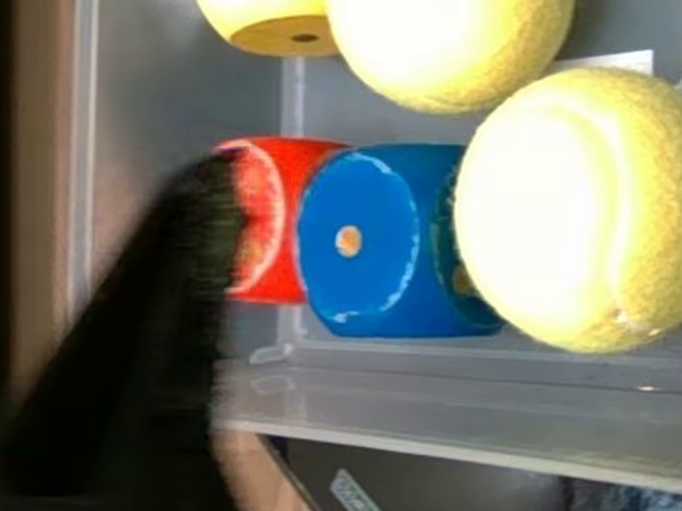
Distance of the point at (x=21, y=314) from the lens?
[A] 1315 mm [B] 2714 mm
[A]
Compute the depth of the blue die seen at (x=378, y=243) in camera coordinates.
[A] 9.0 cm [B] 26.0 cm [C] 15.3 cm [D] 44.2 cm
[B]
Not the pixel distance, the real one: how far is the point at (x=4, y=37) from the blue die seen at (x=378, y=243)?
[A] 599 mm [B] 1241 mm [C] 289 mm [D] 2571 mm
[B]
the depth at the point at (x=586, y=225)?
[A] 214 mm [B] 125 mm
[A]
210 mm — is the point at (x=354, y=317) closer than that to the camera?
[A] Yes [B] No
[B]
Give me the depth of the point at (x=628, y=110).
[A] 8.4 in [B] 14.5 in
[A]
